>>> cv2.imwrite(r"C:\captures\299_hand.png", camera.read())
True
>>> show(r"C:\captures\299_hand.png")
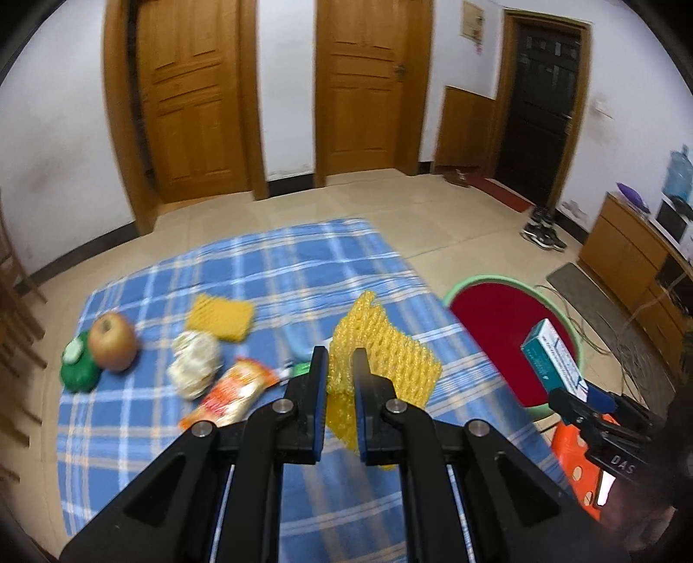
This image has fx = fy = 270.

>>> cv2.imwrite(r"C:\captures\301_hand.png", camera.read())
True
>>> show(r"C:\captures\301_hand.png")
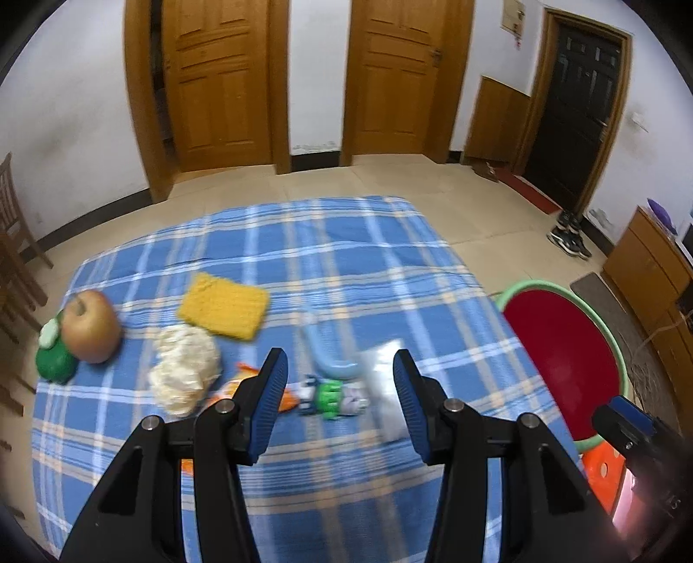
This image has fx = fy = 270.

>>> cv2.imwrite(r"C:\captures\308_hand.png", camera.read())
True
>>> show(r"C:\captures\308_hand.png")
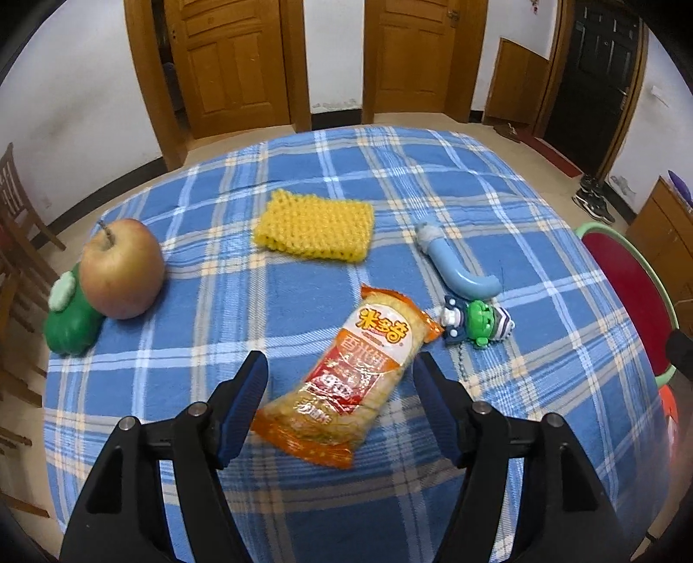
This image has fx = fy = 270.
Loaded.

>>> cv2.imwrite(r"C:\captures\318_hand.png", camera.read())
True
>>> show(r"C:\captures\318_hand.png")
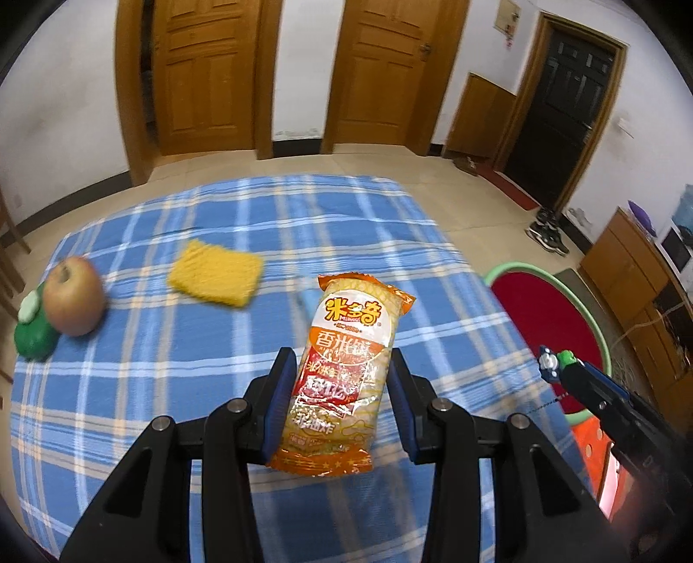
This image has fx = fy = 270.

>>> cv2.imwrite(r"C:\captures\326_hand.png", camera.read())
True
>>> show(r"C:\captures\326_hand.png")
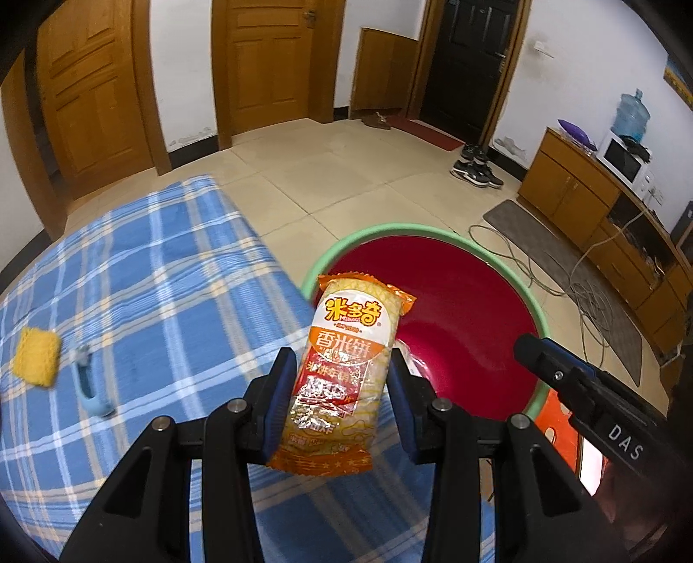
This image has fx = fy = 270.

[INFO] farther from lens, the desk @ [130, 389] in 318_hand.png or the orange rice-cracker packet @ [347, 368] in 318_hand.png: the desk
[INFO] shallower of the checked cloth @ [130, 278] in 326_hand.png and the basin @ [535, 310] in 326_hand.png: the checked cloth
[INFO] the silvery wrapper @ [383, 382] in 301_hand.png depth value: 0.17 m
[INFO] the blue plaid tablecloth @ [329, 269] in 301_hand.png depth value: 0.27 m
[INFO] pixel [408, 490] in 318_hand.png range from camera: 0.13 m
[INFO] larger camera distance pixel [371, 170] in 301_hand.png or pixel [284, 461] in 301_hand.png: pixel [371, 170] in 301_hand.png
